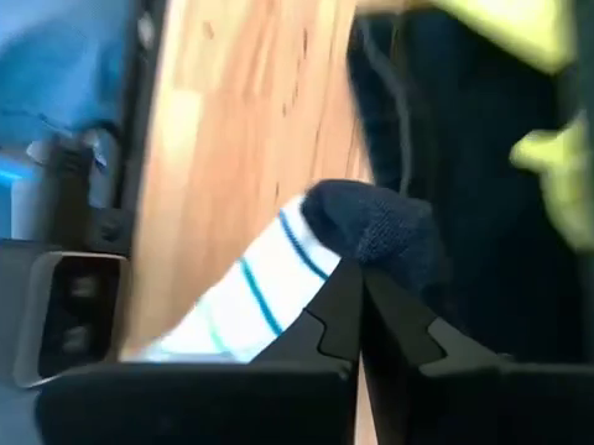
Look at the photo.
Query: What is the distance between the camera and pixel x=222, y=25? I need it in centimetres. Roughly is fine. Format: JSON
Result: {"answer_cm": 19}
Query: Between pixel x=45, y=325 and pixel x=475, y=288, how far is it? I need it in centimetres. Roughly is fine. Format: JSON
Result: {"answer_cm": 15}
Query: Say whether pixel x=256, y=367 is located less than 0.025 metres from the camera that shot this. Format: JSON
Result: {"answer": false}
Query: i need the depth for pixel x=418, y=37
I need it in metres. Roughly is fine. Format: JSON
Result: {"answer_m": 0.16}
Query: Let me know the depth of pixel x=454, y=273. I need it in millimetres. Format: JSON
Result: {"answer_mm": 156}
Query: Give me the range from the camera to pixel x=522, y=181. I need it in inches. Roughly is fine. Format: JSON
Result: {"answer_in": 6}
